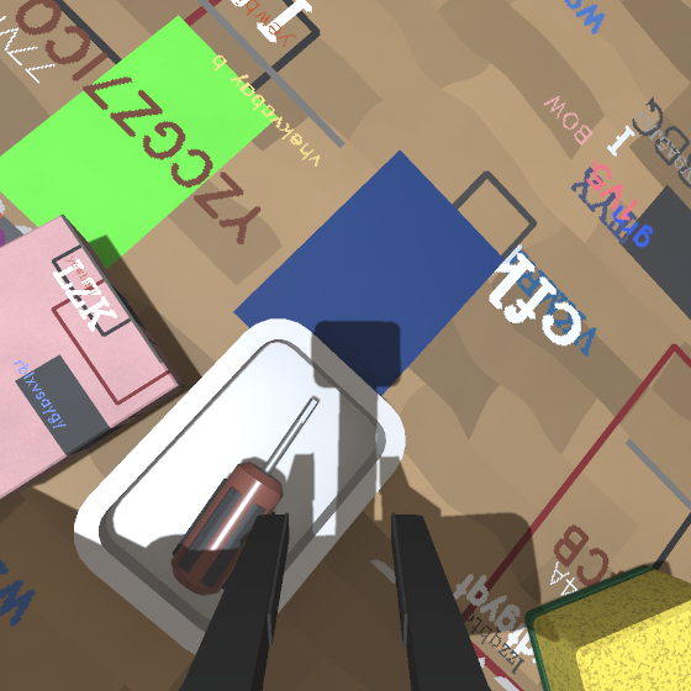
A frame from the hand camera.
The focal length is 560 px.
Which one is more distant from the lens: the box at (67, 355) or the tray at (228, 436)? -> My answer is the tray.
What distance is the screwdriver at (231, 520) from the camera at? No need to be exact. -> The depth is 196mm.
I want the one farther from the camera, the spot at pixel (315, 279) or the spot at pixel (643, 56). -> It's the spot at pixel (643, 56).
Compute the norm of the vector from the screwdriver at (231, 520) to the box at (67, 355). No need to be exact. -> It comes to 78mm.
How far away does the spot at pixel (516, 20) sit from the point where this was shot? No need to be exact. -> It's roughly 267mm from the lens.
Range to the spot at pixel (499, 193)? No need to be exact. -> Maybe 257mm.
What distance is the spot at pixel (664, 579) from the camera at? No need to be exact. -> 238mm, roughly.
